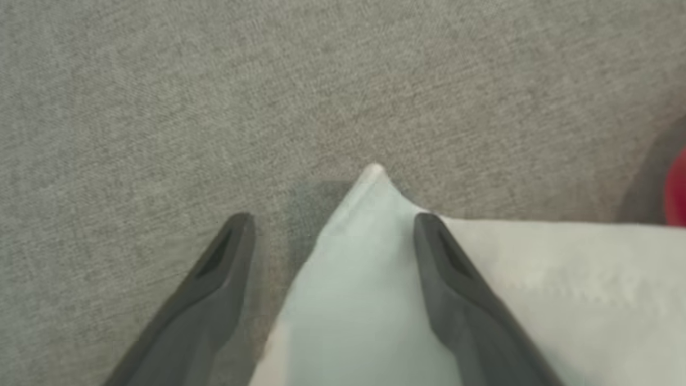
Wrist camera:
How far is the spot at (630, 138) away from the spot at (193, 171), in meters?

0.119 m

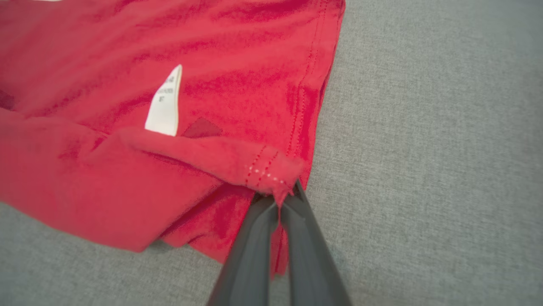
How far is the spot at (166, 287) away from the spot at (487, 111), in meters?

0.236 m

